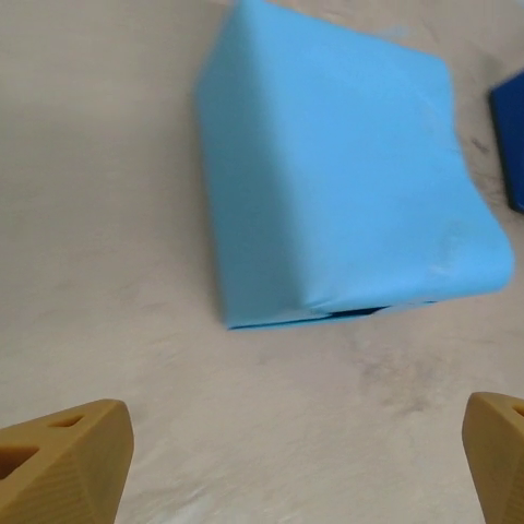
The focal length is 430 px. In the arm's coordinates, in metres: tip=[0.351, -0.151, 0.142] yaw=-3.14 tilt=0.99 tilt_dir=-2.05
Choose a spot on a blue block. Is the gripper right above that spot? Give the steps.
Blue block: pixel (349, 210)
Spot straight below the gripper: (132, 418)
Gap right in the picture ≈ 0.060 m
Gap up in the picture ≈ 0.088 m
Picture right, in the arm's axes = (cos(yaw), sin(yaw)) = (cos(-3.14), sin(-3.14)) = (-1.000, -0.002)
Picture up, in the arm's axes = (-sin(yaw), cos(yaw)) = (0.002, -1.000)
Move = gap right * picture right + gap up * picture up = 0.060 * (-1.000, -0.002) + 0.088 * (0.002, -1.000) = (-0.060, -0.088) m
Target = tip + move = (0.351, -0.151) + (-0.060, -0.088) = (0.291, -0.239) m
Length of the move = sqrt((-0.060)^2 + (-0.088)^2) = 0.107 m
Lined up (within 0.02 m)? 0.107 >= 0.02, so no
